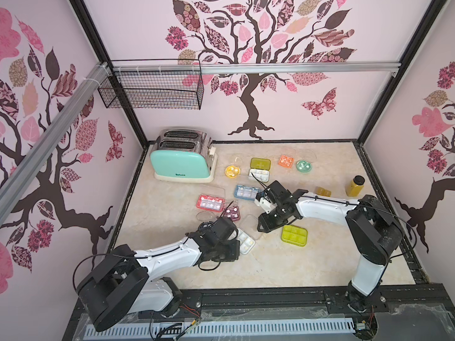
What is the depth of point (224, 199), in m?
0.994
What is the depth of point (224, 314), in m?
0.734
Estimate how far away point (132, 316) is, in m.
0.725
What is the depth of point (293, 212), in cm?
69.1
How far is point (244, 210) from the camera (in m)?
0.972
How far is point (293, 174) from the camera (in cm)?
109.6
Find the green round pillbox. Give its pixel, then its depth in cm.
(303, 166), 112.6 cm
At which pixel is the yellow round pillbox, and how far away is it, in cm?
(232, 172), 109.3 cm
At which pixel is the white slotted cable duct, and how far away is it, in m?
(127, 332), 0.707 m
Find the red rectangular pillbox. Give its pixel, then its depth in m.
(205, 202), 0.989 m
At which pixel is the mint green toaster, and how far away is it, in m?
(181, 155), 0.979 m
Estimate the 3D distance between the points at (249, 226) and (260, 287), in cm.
22.9
